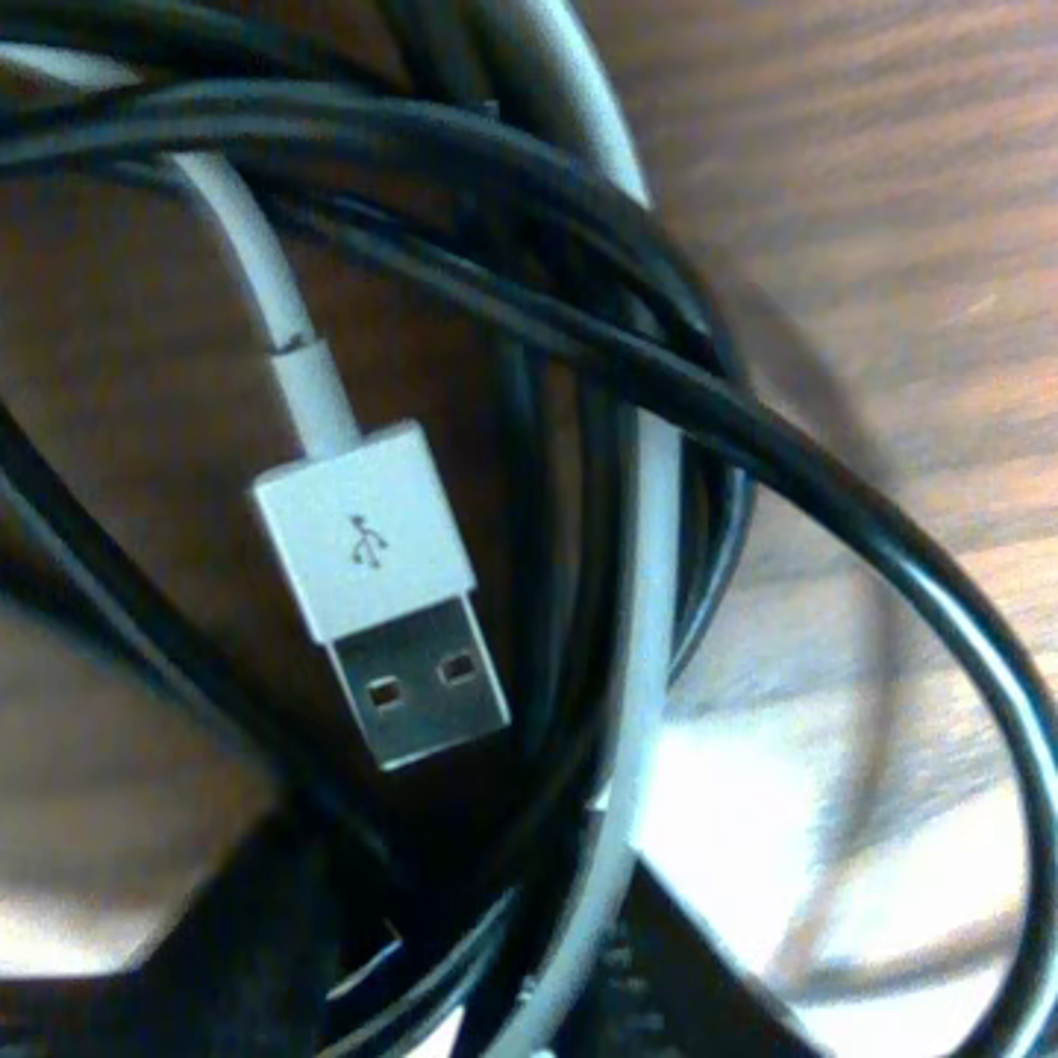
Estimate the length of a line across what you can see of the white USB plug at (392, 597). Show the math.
True size ≈ 1.4 cm
Edge pixels: (309, 628), (471, 568)
Apparent size = √((471 − 309)² + (628 − 568)²) = 173 px
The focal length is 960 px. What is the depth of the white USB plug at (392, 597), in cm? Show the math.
Distance = focal length × true size ÷ apparent size = 960 × 1.4 ÷ 173 = 7.8 cm
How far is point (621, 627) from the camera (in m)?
0.08
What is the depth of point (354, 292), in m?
0.08
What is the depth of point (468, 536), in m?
0.09
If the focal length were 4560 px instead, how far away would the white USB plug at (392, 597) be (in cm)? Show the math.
Distance = focal length × true size ÷ apparent size = 4560 × 1.4 ÷ 173 = 36.9 cm
